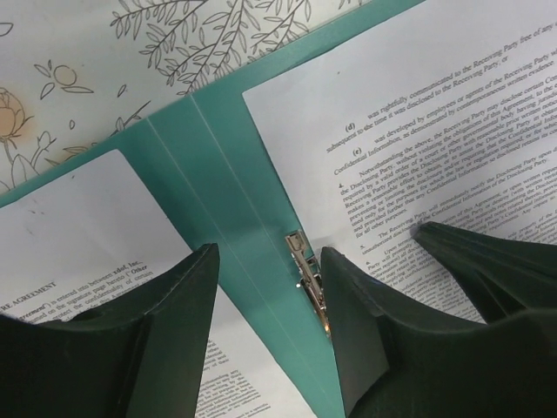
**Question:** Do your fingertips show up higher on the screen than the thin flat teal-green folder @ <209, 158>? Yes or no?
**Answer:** no

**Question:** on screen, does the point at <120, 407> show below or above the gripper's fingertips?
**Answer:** below

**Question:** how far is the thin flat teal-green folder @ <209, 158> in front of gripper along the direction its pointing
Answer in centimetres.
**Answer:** roughly 3.6 centimetres

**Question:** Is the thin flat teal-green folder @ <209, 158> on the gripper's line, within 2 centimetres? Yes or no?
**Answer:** no

